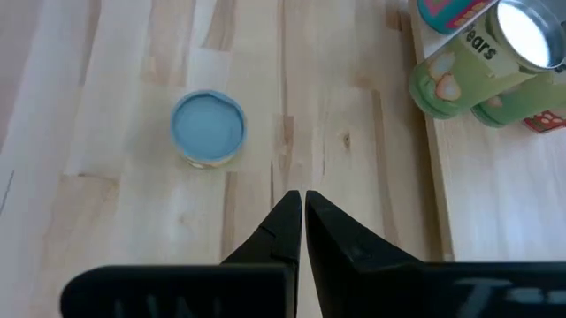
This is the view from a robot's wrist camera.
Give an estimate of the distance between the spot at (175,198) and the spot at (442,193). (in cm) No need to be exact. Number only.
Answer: 25
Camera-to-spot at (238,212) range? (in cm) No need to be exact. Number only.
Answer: 26
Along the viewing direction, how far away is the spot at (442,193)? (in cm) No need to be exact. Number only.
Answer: 28
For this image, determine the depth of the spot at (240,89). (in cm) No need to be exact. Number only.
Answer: 30
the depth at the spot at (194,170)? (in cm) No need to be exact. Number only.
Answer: 26
